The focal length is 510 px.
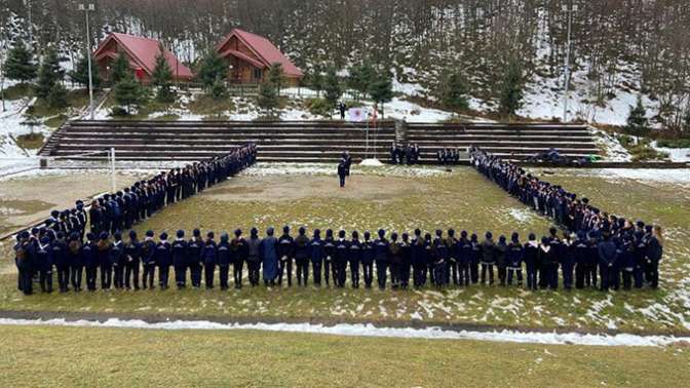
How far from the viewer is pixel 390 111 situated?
147 ft

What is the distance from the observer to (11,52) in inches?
1724

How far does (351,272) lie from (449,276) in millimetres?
2157

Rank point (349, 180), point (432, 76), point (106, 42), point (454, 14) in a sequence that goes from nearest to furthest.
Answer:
point (349, 180) < point (106, 42) < point (432, 76) < point (454, 14)

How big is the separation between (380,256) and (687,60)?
199 feet

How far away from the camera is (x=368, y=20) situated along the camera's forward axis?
7812cm

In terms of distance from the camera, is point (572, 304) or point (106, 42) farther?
point (106, 42)

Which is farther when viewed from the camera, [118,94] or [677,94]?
[677,94]

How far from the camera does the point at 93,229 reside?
582 inches

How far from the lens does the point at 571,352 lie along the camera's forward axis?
7.94 m

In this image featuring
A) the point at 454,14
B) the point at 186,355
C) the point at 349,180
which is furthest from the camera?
the point at 454,14

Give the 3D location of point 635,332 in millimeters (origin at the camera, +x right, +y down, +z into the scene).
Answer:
(5171, 2462, 9102)

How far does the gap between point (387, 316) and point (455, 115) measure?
37.8m

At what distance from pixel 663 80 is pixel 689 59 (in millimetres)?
4183

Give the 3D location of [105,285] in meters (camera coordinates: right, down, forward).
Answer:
(-5.16, 1.98, 10.98)

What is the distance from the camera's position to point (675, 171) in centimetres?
2886

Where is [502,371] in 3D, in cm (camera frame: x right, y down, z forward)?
(210, 236, 681)

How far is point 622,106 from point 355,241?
5496 centimetres

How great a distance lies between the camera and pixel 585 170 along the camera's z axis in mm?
29125

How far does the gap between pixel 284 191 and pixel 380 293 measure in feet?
39.0

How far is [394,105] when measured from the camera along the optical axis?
48.4 m

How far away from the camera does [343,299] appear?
34.5 ft

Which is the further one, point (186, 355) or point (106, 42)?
point (106, 42)
